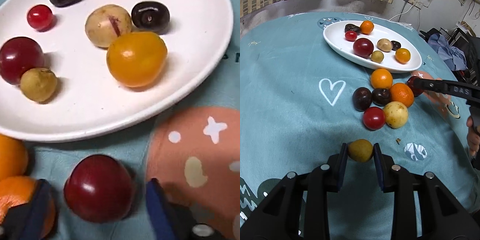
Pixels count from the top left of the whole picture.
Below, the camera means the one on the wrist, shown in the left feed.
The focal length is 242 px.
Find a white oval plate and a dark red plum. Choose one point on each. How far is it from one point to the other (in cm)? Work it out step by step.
White oval plate: at (102, 115), depth ≈ 16.8 cm
Dark red plum: at (99, 187), depth ≈ 12.0 cm
Offset in the image plane ≈ 3.9 cm
Depth offset = 16.8 − 12.0 = 4.8 cm
Straight-line distance = √(offset in the image plane² + depth offset²) = √(3.9² + 4.8²) = 6.2 cm
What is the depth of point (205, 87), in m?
0.160
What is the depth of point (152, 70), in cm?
15.1
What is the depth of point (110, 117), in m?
0.162
